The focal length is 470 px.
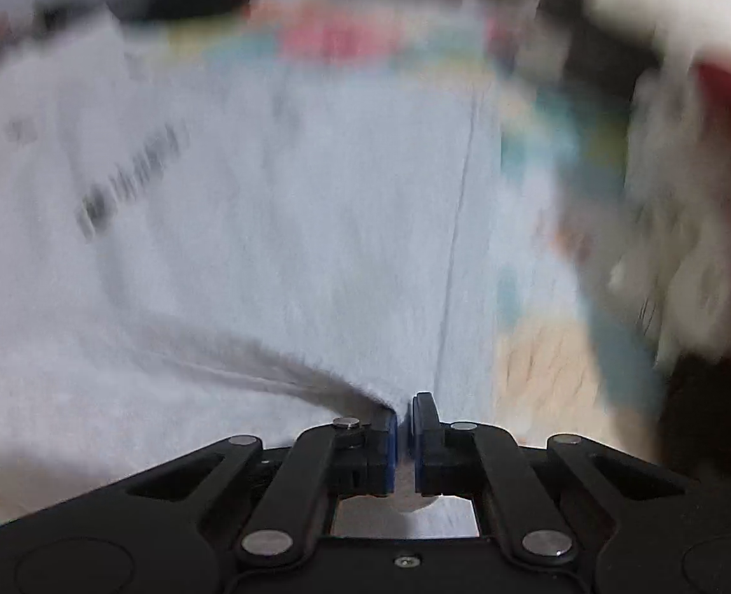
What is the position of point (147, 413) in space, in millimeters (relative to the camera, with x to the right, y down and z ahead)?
(-96, 50, 187)

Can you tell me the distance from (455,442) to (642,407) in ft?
0.508

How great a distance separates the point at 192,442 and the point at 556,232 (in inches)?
9.73

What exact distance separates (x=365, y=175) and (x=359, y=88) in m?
0.151

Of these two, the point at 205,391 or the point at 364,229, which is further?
the point at 364,229

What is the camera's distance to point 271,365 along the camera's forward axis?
0.206m

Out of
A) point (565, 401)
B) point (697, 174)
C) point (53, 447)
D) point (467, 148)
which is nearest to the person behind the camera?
point (53, 447)

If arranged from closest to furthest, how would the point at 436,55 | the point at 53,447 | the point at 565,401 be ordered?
the point at 53,447
the point at 565,401
the point at 436,55

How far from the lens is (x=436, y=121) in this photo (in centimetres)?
37.8

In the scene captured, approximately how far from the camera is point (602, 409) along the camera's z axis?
201 mm

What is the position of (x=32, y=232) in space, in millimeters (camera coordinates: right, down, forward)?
(-225, -43, 258)

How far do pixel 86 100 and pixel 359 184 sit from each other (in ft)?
1.073

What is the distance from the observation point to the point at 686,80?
274mm

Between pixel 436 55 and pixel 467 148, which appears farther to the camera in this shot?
pixel 436 55

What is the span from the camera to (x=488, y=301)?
0.799 feet

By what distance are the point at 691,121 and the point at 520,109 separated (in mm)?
189

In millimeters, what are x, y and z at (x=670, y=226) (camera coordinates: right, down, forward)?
(201, -47, 263)

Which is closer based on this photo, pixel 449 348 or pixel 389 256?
pixel 449 348

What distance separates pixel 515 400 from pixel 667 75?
34.3cm

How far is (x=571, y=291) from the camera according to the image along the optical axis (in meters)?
0.253

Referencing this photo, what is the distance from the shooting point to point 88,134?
0.342 metres

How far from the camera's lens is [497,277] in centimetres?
25.6

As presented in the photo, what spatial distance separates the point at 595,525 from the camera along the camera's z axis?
60mm
